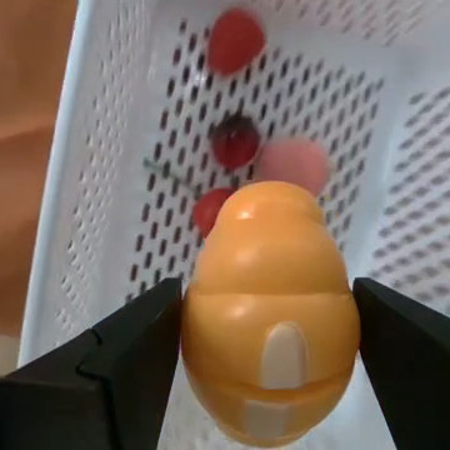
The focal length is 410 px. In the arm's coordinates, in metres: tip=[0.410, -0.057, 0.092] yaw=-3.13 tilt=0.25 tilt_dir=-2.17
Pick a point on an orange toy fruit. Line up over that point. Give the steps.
Orange toy fruit: at (269, 313)
Going straight down, the gripper lands at: (274, 299)
Gap right in the image ≈ -0.007 m
Gap up in the image ≈ 0.005 m, after correcting for the viewing angle (in raw pixels, the point is below the landing spot)
Image right, in the arm's axes = (cos(yaw), sin(yaw)) = (cos(-3.13), sin(-3.13)) = (-1.000, -0.012)
Image up, in the arm's axes = (-sin(yaw), cos(yaw)) = (0.012, -1.000)
Move = gap right × image right + gap up × image up = -0.007 × (-1.000, -0.012) + 0.005 × (0.012, -1.000) = (0.007, -0.005) m
Goal = tip + move = (0.410, -0.057) + (0.007, -0.005) = (0.417, -0.062) m
Distance to move = √(0.007² + (-0.005)²) = 0.009 m
Lined up already (within 0.02 m)? 0.009 < 0.02, so yes
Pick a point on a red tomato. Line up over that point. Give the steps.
Red tomato: at (208, 205)
Going straight down, the gripper lands at: (274, 299)
Gap right in the image ≈ -0.012 m
Gap up in the image ≈ 0.018 m
Image right, in the arm's axes = (cos(yaw), sin(yaw)) = (cos(-3.13), sin(-3.13)) = (-1.000, -0.012)
Image up, in the arm's axes = (-sin(yaw), cos(yaw)) = (0.012, -1.000)
Move = gap right × image right + gap up × image up = -0.012 × (-1.000, -0.012) + 0.018 × (0.012, -1.000) = (0.012, -0.018) m
Goal = tip + move = (0.410, -0.057) + (0.012, -0.018) = (0.422, -0.075) m
Distance to move = √(0.012² + (-0.018)²) = 0.022 m
Lined up already (within 0.02 m)? 0.022 ≥ 0.02, so no
